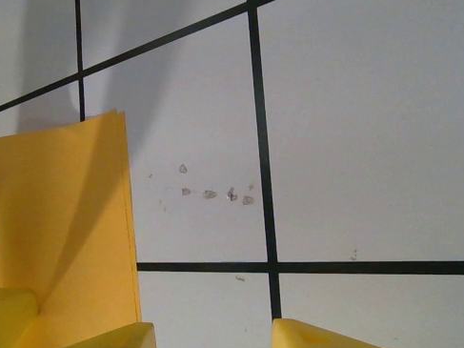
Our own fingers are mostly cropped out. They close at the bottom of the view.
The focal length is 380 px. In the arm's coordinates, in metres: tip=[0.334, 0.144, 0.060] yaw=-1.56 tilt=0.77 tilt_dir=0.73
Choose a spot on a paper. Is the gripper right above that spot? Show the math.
Paper: at (71, 217)
Spot straight below the gripper: (287, 307)
Error right in the picture ≈ -0.117 m
Error up in the picture ≈ 0.036 m
Picture right, in the arm's axes = (cos(yaw), sin(yaw)) = (cos(-1.56), sin(-1.56)) = (0.011, -1.000)
Picture up, in the arm's axes = (-sin(yaw), cos(yaw)) = (1.000, 0.011)
Move = error right × picture right + error up × picture up = -0.117 × (0.011, -1.000) + 0.036 × (1.000, 0.011) = (0.035, 0.117) m
Target = tip + move = (0.334, 0.144) + (0.035, 0.117) = (0.369, 0.261) m
Distance to move = √(0.035² + 0.117²) = 0.122 m
Lined up (within 0.02 m)? 0.122 ≥ 0.02, so no
